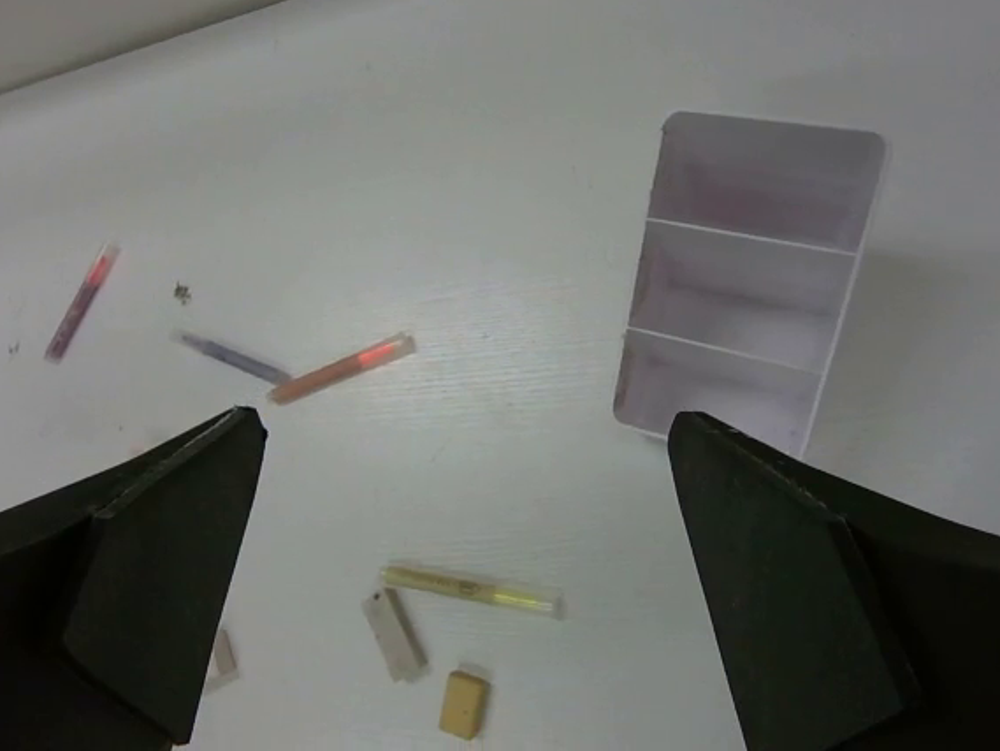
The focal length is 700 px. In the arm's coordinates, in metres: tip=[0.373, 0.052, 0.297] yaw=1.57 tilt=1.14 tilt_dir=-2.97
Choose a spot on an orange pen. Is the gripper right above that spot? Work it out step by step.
Orange pen: at (394, 347)
Where the gripper would land: (638, 474)
Error right in the image: about -0.164 m
Error up in the image: about 0.092 m
Image right, in the arm's axes = (cos(yaw), sin(yaw)) = (cos(1.57), sin(1.57)) = (0.001, 1.000)
Image up, in the arm's axes = (-sin(yaw), cos(yaw)) = (-1.000, 0.001)
Move = error right * image right + error up * image up = -0.164 * (0.001, 1.000) + 0.092 * (-1.000, 0.001) = (-0.092, -0.164) m
Goal = tip + move = (0.373, 0.052) + (-0.092, -0.164) = (0.281, -0.112) m
Distance to move = sqrt((-0.092)^2 + (-0.164)^2) = 0.188 m
Lined up (within 0.02 m)? 0.188 >= 0.02, so no
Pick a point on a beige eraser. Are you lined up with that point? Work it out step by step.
Beige eraser: at (464, 693)
Where the gripper would land: (638, 474)
Error right in the image: about -0.109 m
Error up in the image: about -0.128 m
Image right, in the arm's axes = (cos(yaw), sin(yaw)) = (cos(1.57), sin(1.57)) = (0.001, 1.000)
Image up, in the arm's axes = (-sin(yaw), cos(yaw)) = (-1.000, 0.001)
Move = error right * image right + error up * image up = -0.109 * (0.001, 1.000) + (-0.128) * (-1.000, 0.001) = (0.128, -0.109) m
Goal = tip + move = (0.373, 0.052) + (0.128, -0.109) = (0.501, -0.057) m
Distance to move = sqrt(0.128^2 + (-0.109)^2) = 0.168 m
Lined up (within 0.02 m)? 0.168 >= 0.02, so no
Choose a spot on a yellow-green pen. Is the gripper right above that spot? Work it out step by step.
Yellow-green pen: at (535, 600)
Where the gripper would land: (638, 474)
Error right in the image: about -0.066 m
Error up in the image: about -0.074 m
Image right, in the arm's axes = (cos(yaw), sin(yaw)) = (cos(1.57), sin(1.57)) = (0.001, 1.000)
Image up, in the arm's axes = (-sin(yaw), cos(yaw)) = (-1.000, 0.001)
Move = error right * image right + error up * image up = -0.066 * (0.001, 1.000) + (-0.074) * (-1.000, 0.001) = (0.074, -0.066) m
Goal = tip + move = (0.373, 0.052) + (0.074, -0.066) = (0.447, -0.014) m
Distance to move = sqrt(0.074^2 + (-0.066)^2) = 0.099 m
Lined up (within 0.02 m)? 0.099 >= 0.02, so no
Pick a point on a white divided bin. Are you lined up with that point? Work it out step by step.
White divided bin: at (761, 204)
Where the gripper would land: (638, 474)
Error right in the image: about 0.081 m
Error up in the image: about 0.139 m
Image right, in the arm's axes = (cos(yaw), sin(yaw)) = (cos(1.57), sin(1.57)) = (0.001, 1.000)
Image up, in the arm's axes = (-sin(yaw), cos(yaw)) = (-1.000, 0.001)
Move = error right * image right + error up * image up = 0.081 * (0.001, 1.000) + 0.139 * (-1.000, 0.001) = (-0.139, 0.081) m
Goal = tip + move = (0.373, 0.052) + (-0.139, 0.081) = (0.234, 0.133) m
Distance to move = sqrt((-0.139)^2 + 0.081^2) = 0.161 m
Lined up (within 0.02 m)? 0.161 >= 0.02, so no
